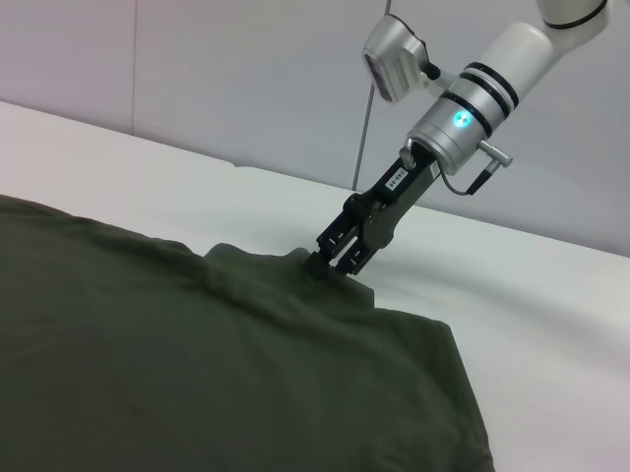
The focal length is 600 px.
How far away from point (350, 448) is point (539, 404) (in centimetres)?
16.6

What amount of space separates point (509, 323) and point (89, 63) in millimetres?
729

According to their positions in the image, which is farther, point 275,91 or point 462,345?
point 275,91

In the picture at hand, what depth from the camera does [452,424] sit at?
40.1 cm

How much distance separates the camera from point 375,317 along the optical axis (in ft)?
1.633

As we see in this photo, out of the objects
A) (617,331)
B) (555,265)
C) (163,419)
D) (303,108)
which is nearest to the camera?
(163,419)

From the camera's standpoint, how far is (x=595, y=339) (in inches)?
21.80

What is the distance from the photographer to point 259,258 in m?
0.591

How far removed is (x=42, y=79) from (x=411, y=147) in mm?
694

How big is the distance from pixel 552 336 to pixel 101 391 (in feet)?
1.275

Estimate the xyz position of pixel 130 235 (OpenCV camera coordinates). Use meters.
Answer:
(-0.168, -0.005, 0.568)

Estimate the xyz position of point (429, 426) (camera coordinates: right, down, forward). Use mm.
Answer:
(79, 122, 395)

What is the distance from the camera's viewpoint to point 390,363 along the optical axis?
0.454 metres

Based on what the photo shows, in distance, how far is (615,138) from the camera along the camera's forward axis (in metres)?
0.737

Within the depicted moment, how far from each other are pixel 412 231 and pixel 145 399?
44.8cm

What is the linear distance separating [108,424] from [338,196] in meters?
0.531

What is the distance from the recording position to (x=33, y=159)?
0.772 metres

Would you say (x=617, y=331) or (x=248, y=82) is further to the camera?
(x=248, y=82)

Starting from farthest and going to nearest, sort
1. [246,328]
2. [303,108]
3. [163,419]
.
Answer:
[303,108] → [246,328] → [163,419]

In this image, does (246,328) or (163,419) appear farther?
(246,328)

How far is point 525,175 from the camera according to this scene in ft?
2.578

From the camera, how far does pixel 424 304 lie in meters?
0.568

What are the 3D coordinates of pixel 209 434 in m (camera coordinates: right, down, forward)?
(-0.059, 0.116, 0.360)
